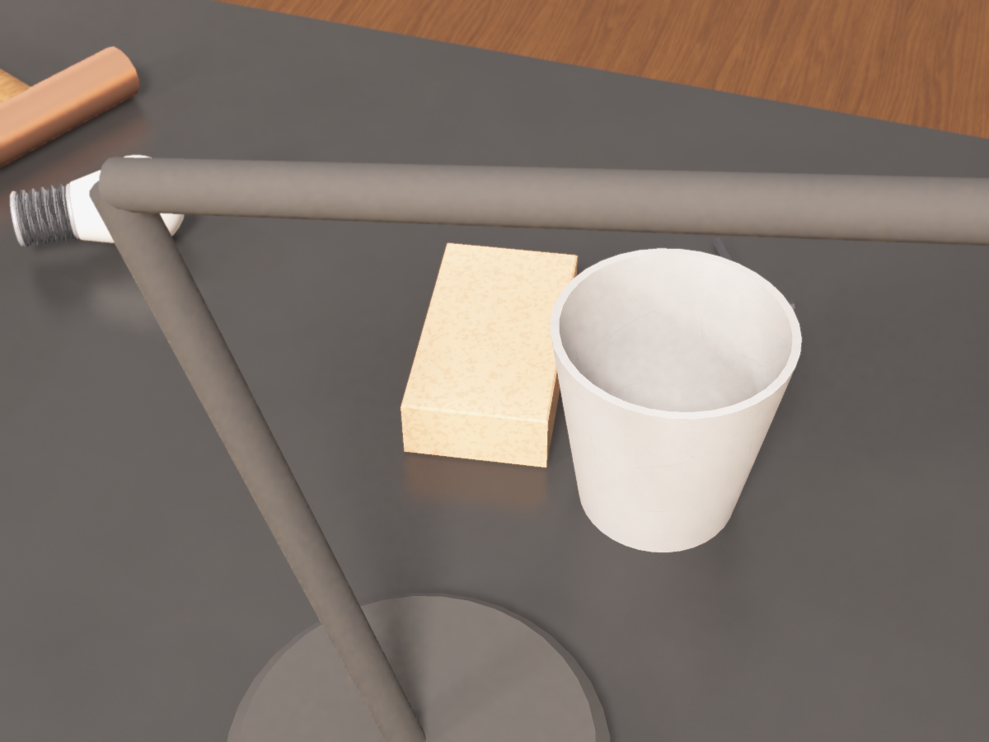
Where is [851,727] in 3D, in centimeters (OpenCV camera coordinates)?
(11.8, 11.8, 46.1)

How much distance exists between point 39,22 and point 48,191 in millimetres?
204

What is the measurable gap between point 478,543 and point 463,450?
0.042 metres

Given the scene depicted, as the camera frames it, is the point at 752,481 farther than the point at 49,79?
No

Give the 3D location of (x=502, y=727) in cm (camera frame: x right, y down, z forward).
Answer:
(0.2, 11.3, 44.2)

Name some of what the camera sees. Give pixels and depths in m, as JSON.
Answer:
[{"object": "cup", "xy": [672, 363], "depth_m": 0.531}]

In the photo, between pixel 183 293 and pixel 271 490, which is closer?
pixel 183 293

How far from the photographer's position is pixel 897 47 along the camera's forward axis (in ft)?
6.978

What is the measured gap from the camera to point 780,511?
1.729 feet

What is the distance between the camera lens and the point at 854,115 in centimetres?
71.2

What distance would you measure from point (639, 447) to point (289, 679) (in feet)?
0.450

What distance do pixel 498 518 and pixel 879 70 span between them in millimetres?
1733

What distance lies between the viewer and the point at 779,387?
0.455 metres

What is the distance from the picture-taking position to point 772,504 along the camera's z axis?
1.736 feet

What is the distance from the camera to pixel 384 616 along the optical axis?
1.550 feet

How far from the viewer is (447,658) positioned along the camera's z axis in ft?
1.510

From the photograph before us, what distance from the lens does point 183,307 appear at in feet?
1.058

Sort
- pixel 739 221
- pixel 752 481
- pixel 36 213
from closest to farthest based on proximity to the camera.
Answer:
pixel 739 221 < pixel 752 481 < pixel 36 213
